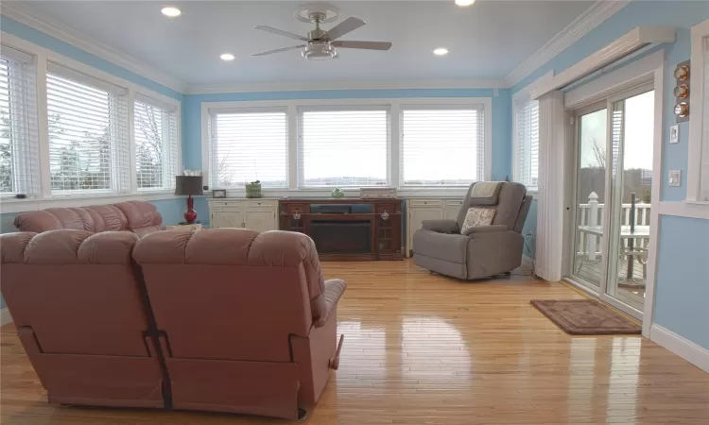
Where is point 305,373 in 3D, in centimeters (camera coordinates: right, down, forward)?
(-23, 75, 198)

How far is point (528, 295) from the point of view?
429cm

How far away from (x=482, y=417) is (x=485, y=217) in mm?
3378

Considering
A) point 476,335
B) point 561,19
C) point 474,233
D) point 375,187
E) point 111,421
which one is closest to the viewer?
point 111,421

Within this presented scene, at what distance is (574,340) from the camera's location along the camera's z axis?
307 centimetres

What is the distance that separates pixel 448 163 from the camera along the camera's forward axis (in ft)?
21.7

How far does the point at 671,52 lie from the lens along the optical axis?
114 inches

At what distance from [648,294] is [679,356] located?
18.8 inches

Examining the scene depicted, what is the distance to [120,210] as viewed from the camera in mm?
4477

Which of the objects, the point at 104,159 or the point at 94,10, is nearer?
the point at 94,10

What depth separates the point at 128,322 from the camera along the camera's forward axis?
1926 mm

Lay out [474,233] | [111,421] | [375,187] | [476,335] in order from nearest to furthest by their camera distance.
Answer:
[111,421], [476,335], [474,233], [375,187]

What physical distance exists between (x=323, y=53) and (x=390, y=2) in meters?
0.69

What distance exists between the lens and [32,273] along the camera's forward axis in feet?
6.07

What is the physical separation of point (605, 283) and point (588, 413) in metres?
2.25

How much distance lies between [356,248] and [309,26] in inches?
129

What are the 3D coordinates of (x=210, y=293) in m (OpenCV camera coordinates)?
(-0.61, 0.34, 1.82)

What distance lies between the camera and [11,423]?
2033mm

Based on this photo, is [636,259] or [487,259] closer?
[636,259]

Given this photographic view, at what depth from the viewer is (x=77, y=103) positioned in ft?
14.4

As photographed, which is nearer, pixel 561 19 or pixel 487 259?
pixel 561 19

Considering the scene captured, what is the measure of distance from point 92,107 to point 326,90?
124 inches

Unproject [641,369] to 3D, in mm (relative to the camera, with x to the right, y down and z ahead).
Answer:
(1731, 950, 2582)
